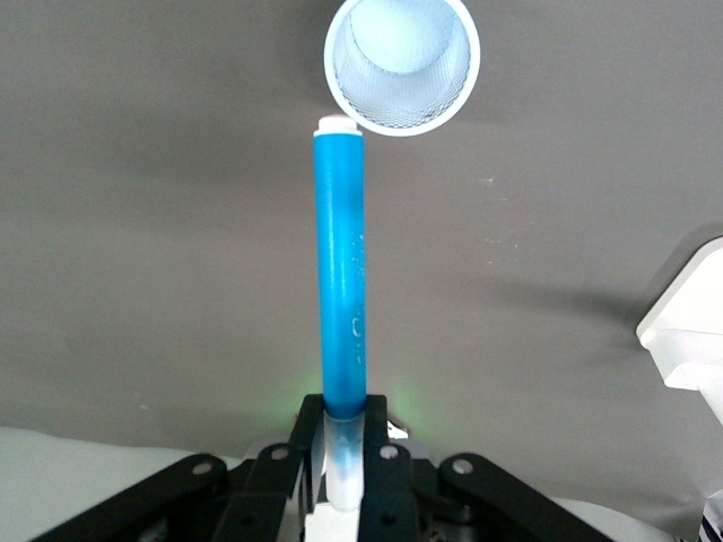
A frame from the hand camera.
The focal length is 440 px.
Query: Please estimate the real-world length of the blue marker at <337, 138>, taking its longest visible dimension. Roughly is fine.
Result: 10 centimetres.
